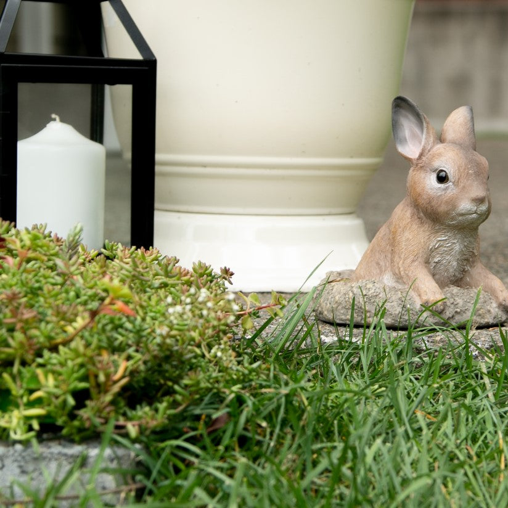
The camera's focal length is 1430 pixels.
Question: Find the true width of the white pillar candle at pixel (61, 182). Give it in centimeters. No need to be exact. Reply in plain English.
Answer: The real width of the white pillar candle at pixel (61, 182) is roughly 8 centimeters.

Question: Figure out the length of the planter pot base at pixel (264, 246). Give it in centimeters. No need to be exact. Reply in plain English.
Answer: The overall length of the planter pot base at pixel (264, 246) works out to 20 centimeters.

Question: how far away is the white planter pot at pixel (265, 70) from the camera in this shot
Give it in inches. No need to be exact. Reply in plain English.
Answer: The camera is separated from the white planter pot at pixel (265, 70) by 53 inches.

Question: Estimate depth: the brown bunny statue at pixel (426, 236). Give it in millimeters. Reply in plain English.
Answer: The brown bunny statue at pixel (426, 236) lies at roughly 1216 millimeters from the camera.

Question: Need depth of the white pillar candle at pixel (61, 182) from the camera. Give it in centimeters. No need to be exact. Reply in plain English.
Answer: In this image, the depth of the white pillar candle at pixel (61, 182) is roughly 123 centimeters.

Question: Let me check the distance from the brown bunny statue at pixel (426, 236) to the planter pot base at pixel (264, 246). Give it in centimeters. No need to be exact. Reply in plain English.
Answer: Measured in 3D, the distance from the brown bunny statue at pixel (426, 236) to the planter pot base at pixel (264, 246) is 21 centimeters.

